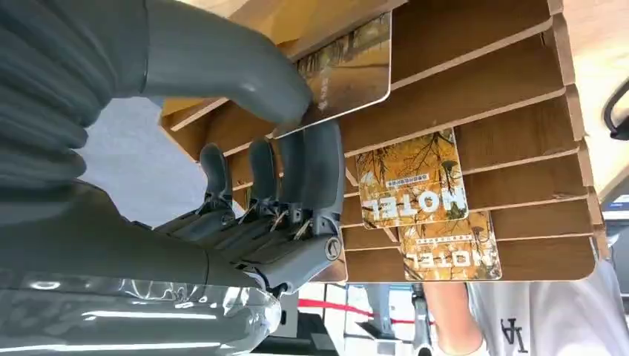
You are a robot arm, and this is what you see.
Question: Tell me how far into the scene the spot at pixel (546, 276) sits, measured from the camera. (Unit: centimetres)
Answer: 18.5 cm.

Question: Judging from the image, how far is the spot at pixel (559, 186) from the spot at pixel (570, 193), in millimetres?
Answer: 5 mm.

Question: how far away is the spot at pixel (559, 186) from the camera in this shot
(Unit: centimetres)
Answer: 15.7 cm.

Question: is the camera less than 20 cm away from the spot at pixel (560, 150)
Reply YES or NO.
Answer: YES.

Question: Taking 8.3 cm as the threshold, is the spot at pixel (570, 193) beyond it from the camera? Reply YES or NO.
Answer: YES.

